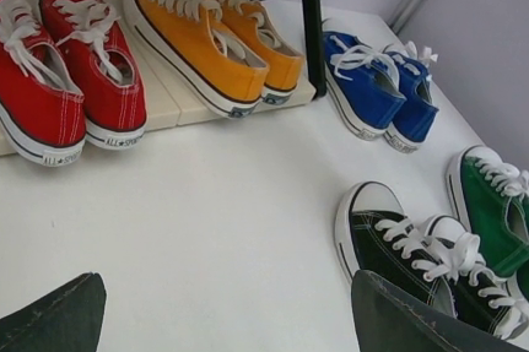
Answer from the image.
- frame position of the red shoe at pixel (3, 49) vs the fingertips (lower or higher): Higher
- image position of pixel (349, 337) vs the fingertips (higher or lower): Lower
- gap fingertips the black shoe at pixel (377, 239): 40.0 cm
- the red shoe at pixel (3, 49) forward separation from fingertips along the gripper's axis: 31.7 cm
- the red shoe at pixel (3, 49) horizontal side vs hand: Left
